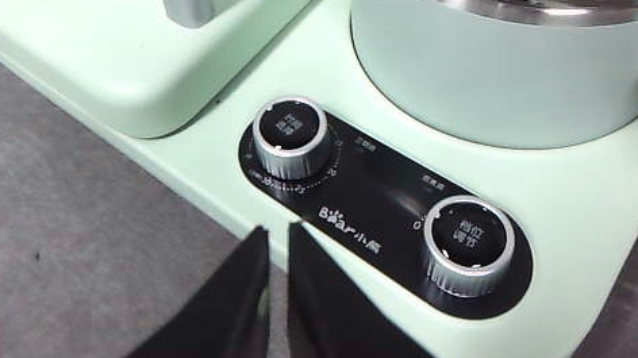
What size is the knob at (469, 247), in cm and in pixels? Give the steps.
Actual size ~ 3.7 cm
Edge pixels: (469, 196), (469, 296)
Size in pixels = 296 - 196 = 100 px
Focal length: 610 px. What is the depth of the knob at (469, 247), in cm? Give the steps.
Depth = focal length * actual size / size in pixels = 610 * 3.7 / 100 = 22.6 cm
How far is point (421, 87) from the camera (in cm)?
26.2
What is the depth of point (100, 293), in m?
0.31
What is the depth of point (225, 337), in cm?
8.0
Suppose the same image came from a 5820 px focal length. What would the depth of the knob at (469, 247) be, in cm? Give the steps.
Depth = focal length * actual size / size in pixels = 5820 * 3.7 / 100 = 215.3 cm
